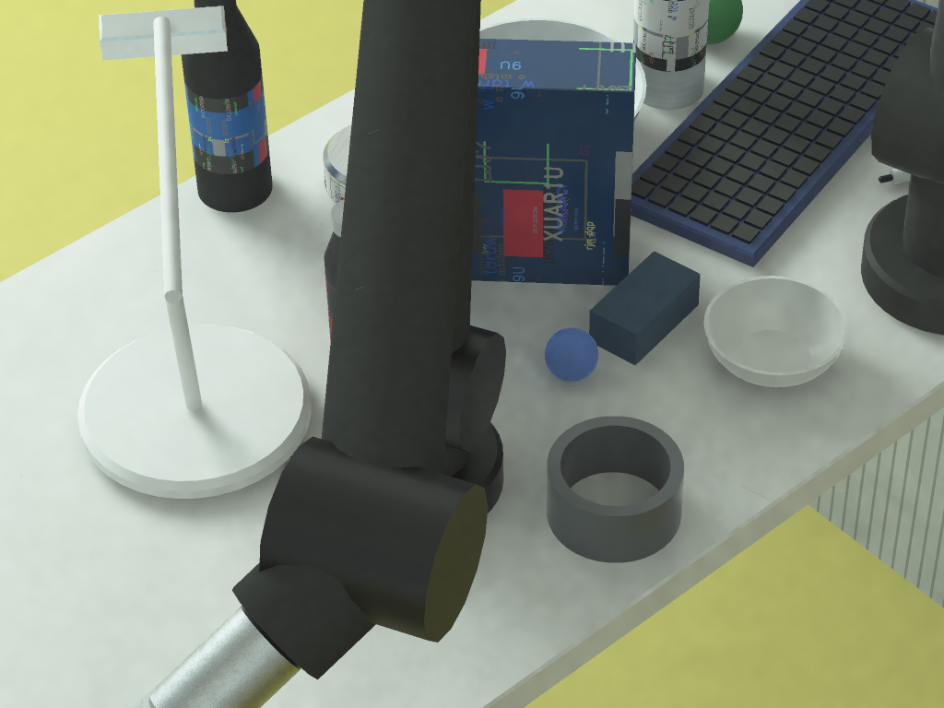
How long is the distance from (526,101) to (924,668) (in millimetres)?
1029

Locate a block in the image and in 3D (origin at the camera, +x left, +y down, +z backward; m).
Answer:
(644,307), at (-0.128, -0.034, -1.922)

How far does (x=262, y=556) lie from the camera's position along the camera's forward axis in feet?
4.282

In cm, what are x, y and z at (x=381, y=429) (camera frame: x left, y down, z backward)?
(4.6, 3.8, -132.0)

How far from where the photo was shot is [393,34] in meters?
1.436

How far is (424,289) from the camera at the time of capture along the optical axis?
4.473ft

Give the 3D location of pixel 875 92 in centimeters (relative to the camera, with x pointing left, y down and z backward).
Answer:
(-33.0, -21.4, -212.0)

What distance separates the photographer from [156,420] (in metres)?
1.867

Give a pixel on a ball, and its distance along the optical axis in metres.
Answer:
(572, 354), 1.885 metres

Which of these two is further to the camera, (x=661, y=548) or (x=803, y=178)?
(x=803, y=178)

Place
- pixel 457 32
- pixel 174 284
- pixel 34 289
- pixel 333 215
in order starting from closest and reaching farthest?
1. pixel 457 32
2. pixel 174 284
3. pixel 333 215
4. pixel 34 289

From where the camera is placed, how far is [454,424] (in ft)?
5.658

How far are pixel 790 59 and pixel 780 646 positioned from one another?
76.1 cm

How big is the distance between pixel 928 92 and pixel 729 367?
24.2cm

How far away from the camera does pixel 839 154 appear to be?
2.070 metres

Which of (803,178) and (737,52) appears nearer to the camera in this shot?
(803,178)

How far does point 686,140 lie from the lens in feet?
6.828

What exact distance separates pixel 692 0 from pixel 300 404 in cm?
47.4

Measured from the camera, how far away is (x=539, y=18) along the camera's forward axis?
213.3 centimetres
